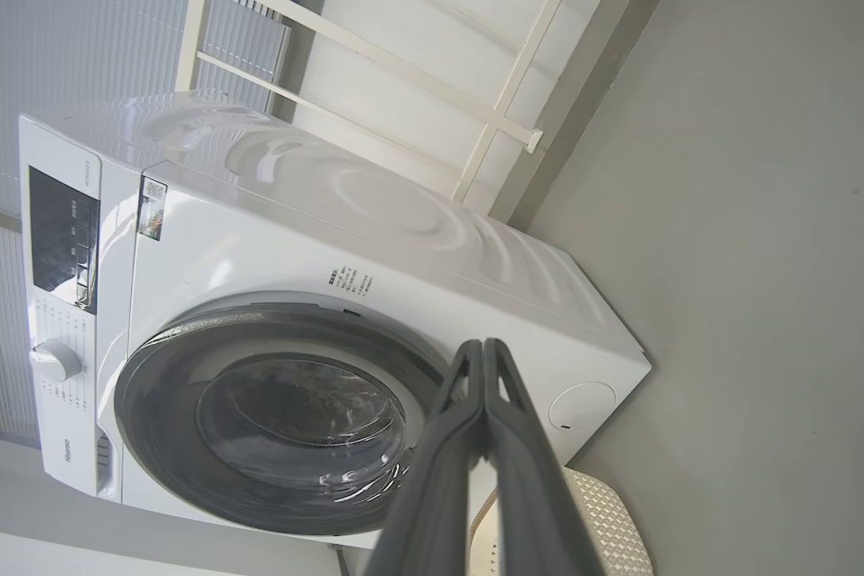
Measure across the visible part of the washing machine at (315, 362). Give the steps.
True span ≈ 59.3 cm
Edge pixels: (288, 534), (349, 153)
Span in pixels = √((349 − 288)² + (534 − 153)²) = 386 px
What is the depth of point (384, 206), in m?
0.543
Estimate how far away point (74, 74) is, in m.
0.983
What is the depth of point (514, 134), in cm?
111.6
